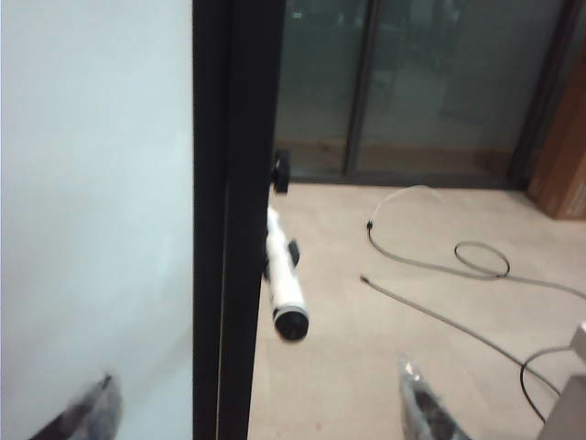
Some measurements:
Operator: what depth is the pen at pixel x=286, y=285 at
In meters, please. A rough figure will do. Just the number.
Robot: 0.2
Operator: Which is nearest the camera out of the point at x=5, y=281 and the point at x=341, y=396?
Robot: point at x=5, y=281
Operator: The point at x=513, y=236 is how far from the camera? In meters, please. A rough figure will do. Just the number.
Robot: 2.1
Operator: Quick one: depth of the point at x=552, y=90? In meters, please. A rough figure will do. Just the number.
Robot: 2.3
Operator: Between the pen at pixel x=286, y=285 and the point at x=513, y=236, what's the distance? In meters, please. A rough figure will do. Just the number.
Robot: 2.2
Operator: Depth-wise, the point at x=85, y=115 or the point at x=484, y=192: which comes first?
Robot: point at x=85, y=115
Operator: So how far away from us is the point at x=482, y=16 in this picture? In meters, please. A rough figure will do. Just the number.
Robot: 2.1
